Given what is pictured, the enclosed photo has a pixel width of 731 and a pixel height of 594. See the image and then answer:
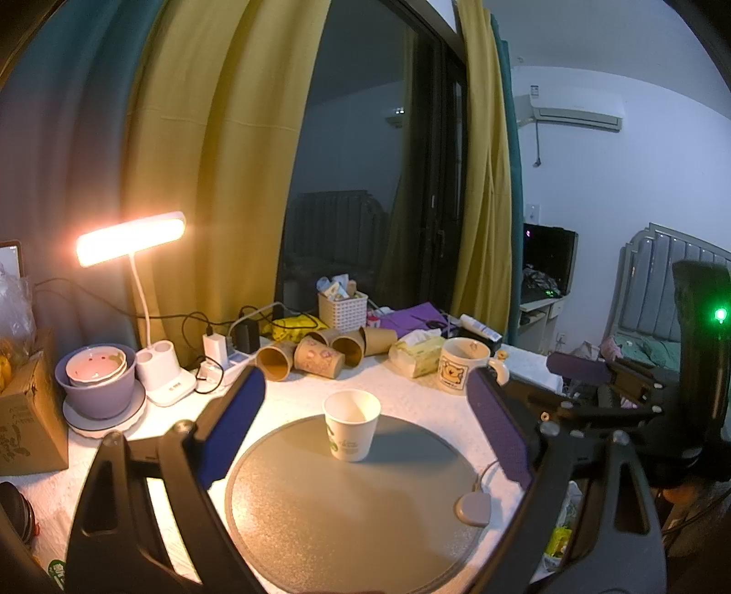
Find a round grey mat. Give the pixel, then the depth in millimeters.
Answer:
(347, 503), 262 millimeters

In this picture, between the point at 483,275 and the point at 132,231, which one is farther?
the point at 483,275

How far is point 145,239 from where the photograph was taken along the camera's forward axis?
0.885 ft

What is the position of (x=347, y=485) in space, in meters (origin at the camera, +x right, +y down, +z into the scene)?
(-0.021, 0.234, 0.288)

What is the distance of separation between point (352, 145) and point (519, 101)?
183.4 cm

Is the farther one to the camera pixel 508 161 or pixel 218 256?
pixel 508 161

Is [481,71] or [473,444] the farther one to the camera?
[481,71]

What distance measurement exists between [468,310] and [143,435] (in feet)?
4.307

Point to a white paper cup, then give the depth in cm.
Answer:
[350,425], 30.1 cm

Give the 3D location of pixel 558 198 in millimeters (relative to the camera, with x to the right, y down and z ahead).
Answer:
(1535, -770, 1738)

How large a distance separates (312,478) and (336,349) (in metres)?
0.316

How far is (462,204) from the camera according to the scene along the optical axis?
1.209 m

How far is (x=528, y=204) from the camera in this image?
183.9 centimetres

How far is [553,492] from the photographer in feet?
0.153

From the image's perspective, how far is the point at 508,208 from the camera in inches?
46.25

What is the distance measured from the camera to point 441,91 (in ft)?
3.518

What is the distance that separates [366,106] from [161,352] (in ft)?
3.608

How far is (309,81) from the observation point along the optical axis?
0.452 m

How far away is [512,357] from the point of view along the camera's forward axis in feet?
2.091
